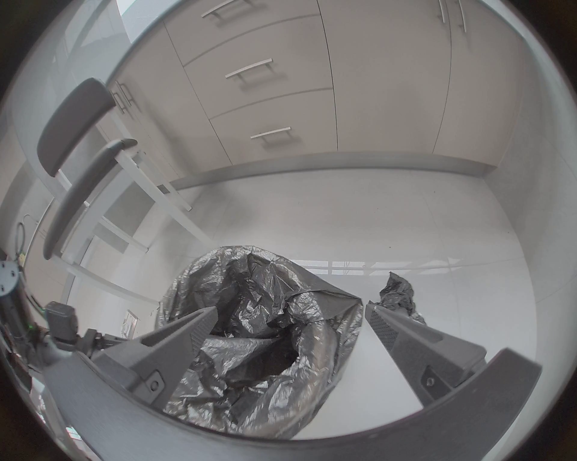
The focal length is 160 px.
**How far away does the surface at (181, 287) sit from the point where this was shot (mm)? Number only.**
191

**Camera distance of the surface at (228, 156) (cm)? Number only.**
61.7

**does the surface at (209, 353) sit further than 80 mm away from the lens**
Yep.

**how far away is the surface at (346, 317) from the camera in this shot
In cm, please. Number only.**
14.6

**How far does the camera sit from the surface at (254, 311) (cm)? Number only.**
19.1

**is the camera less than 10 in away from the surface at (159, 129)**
Nope.

